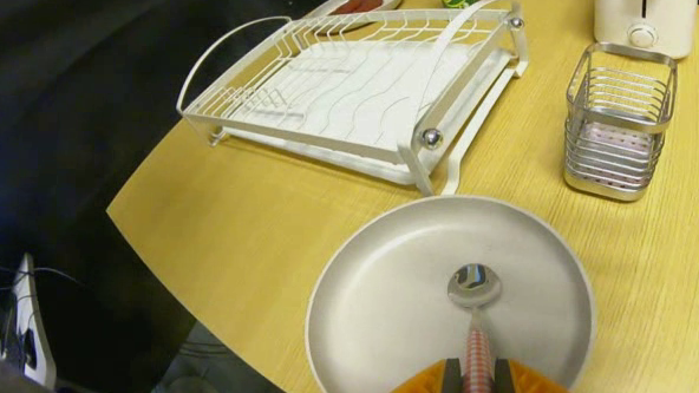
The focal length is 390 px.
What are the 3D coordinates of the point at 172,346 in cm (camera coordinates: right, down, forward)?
(-82.1, 68.5, 142.8)

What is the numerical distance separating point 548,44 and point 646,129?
0.983 ft

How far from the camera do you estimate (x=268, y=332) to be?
31.2cm

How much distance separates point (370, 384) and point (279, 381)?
8.6 cm

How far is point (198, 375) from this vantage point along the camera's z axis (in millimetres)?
1364

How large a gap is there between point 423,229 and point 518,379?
193 mm

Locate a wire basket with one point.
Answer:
[620, 120]

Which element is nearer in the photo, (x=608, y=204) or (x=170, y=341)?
(x=608, y=204)

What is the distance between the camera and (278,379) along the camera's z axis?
27.9 cm

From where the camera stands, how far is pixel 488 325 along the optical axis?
225 millimetres

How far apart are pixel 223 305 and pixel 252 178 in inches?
6.94

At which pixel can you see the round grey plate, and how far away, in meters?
(378, 303), 0.277 meters

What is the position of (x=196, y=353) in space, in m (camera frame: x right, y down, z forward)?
(-0.713, 0.720, 1.443)

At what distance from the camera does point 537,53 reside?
399 millimetres

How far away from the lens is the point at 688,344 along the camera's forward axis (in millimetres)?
148

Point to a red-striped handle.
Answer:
(477, 362)

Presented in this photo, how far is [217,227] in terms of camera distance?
434 millimetres

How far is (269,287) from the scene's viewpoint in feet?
1.122

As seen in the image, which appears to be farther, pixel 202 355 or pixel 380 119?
pixel 202 355

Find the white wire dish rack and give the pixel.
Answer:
[360, 85]

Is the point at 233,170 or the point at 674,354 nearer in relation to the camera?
the point at 674,354
